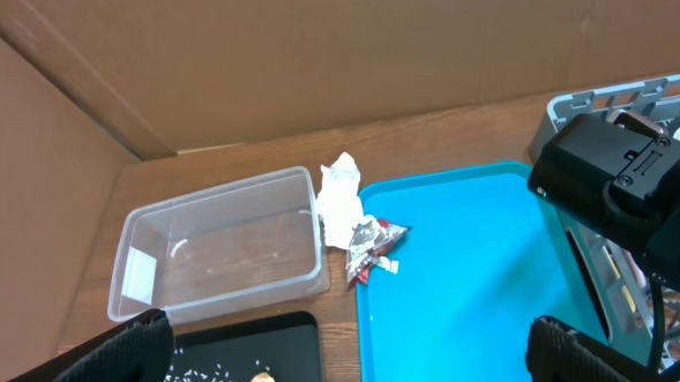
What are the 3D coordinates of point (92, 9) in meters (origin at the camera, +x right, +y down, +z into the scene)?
(-0.370, -0.272, 0.573)

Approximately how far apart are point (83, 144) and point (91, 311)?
1.077ft

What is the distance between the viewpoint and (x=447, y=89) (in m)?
0.667

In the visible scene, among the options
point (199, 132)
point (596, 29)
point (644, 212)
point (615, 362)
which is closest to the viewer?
point (615, 362)

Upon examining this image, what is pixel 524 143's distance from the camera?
62.7 cm

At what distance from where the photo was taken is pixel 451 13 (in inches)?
21.53

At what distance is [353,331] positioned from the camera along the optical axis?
1.748 ft

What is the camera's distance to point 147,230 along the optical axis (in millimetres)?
640

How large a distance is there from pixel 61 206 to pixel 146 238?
19.5 centimetres

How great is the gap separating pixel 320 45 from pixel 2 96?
519mm

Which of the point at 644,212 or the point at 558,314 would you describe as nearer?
the point at 644,212

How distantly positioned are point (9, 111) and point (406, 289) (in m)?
0.698

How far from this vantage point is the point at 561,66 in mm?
622

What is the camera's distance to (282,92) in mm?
689

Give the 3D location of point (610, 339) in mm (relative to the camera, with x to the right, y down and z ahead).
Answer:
(325, 179, 434)

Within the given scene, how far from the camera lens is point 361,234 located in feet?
1.896

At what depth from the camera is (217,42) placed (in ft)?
1.984

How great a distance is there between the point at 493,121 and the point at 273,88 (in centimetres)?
40.1

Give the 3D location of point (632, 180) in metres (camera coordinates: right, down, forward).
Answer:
(0.173, -0.006, 0.215)

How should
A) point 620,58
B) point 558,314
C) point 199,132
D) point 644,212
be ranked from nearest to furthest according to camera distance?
1. point 644,212
2. point 558,314
3. point 620,58
4. point 199,132

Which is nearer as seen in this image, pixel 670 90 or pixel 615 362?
pixel 615 362

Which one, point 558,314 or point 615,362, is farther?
point 558,314

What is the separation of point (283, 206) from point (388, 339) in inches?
10.94
